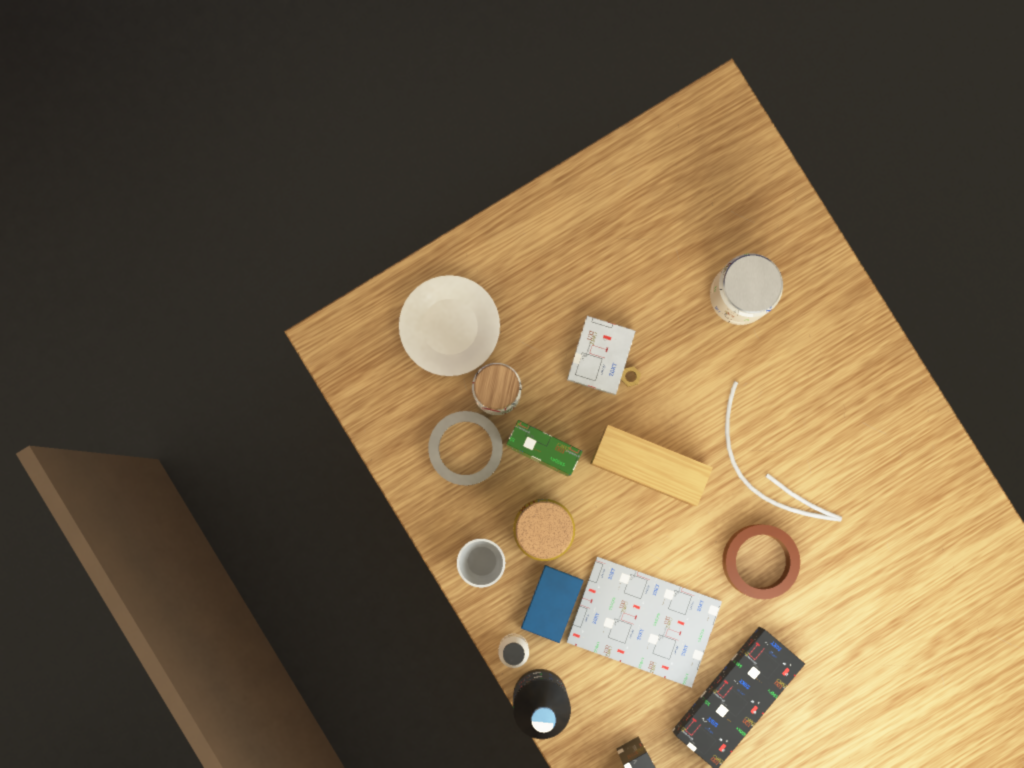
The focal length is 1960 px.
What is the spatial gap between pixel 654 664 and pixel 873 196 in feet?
3.641

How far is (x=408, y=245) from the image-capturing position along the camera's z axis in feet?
11.362

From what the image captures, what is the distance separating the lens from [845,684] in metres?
2.763

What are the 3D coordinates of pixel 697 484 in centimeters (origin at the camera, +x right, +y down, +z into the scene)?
(25.5, 13.8, 269.8)

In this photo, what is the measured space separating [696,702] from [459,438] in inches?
19.63

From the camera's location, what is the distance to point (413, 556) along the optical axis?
343.2 centimetres

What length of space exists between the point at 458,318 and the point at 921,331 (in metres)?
1.040

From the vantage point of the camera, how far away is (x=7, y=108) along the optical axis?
347.6 centimetres

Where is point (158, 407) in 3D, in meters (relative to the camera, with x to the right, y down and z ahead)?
(-0.622, 0.041, 3.446)

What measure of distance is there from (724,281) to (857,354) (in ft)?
0.878

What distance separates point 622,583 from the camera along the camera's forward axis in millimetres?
2761

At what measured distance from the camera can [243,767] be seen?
2614 millimetres

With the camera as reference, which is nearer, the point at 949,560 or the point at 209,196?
the point at 949,560

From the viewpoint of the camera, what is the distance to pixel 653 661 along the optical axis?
2.754 metres

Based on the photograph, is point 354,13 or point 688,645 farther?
point 354,13

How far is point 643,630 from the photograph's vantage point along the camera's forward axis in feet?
9.045
